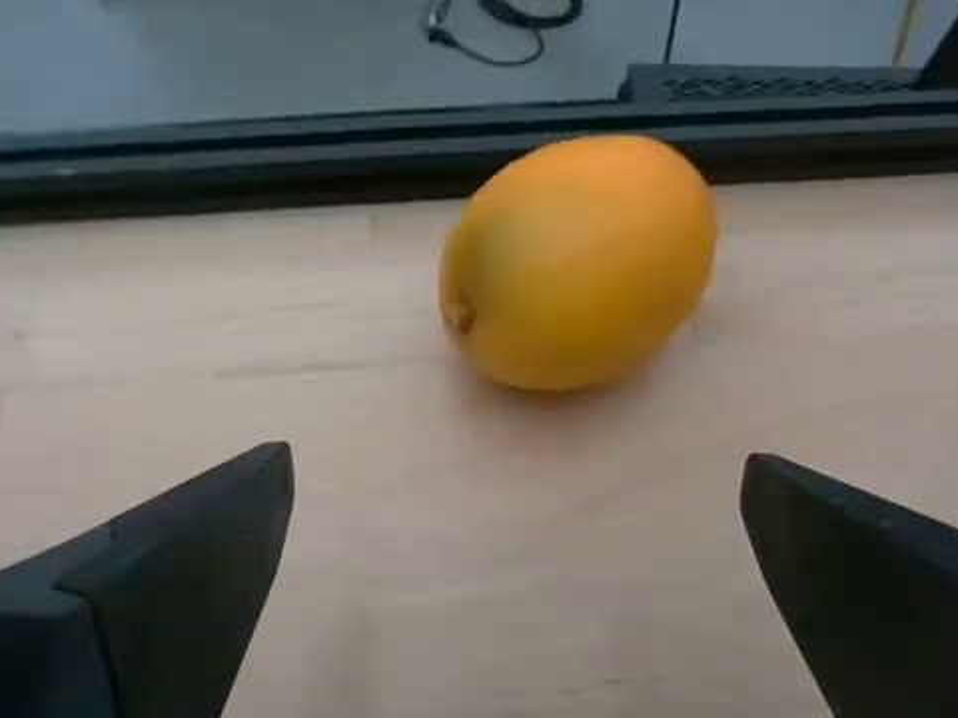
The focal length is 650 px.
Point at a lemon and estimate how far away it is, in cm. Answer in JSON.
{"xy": [581, 260], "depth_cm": 14.3}
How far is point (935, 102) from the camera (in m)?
0.22
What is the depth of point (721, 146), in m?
0.21
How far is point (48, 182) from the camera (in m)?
0.21
